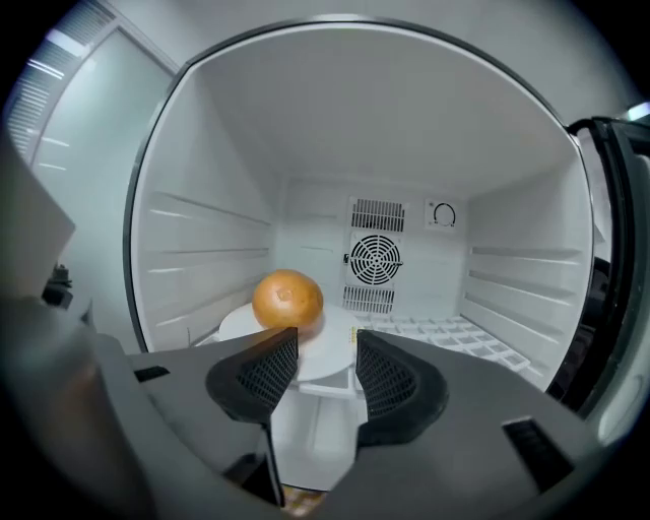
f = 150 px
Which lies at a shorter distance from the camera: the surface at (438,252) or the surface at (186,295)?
the surface at (186,295)
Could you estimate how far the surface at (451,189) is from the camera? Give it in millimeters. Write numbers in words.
one hundred ninety-six millimetres
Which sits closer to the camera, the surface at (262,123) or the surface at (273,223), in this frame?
the surface at (262,123)
